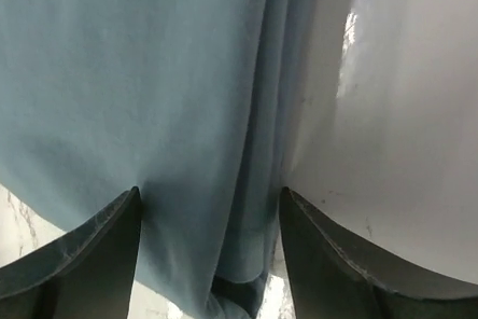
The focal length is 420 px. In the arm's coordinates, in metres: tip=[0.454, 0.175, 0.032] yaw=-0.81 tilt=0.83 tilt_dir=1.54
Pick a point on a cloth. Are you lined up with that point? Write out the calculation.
Cloth: pixel (103, 36)
Spot straight below the gripper: (210, 203)
Gap right in the image: about -0.056 m
Gap up in the image: about 0.056 m
Image right, in the arm's axes = (cos(yaw), sin(yaw)) = (cos(-0.81), sin(-0.81)) = (0.689, -0.724)
Image up, in the arm's axes = (-sin(yaw), cos(yaw)) = (0.724, 0.689)
Move = gap right * image right + gap up * image up = -0.056 * (0.689, -0.724) + 0.056 * (0.724, 0.689) = (0.002, 0.079) m
Goal = tip + move = (0.454, 0.175) + (0.002, 0.079) = (0.456, 0.254) m
Length of the move = sqrt(0.002^2 + 0.079^2) = 0.079 m
Lined up (within 0.02 m)? 0.079 >= 0.02, so no
